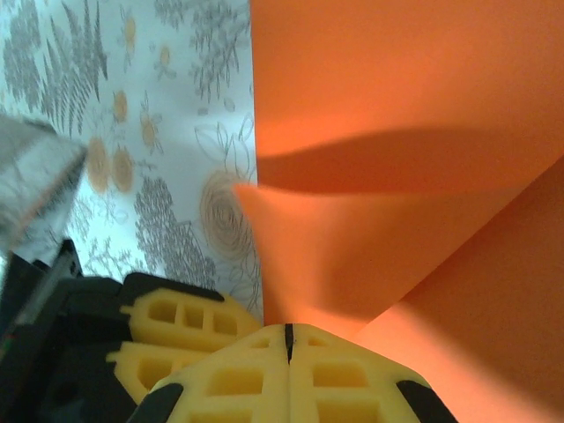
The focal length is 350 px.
The spot at pixel 51,299 — depth? [cm] Format: JSON Answer: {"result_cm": 11}
The spot at pixel 152,215 — depth? [cm] Format: JSON Answer: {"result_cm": 20}
The paper at pixel 397,88 — depth? [cm] Format: JSON Answer: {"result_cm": 10}
The spot at pixel 406,361 — depth? [cm] Format: JSON Answer: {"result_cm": 10}
The spot at pixel 337,144 — depth? [cm] Format: JSON Answer: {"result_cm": 11}
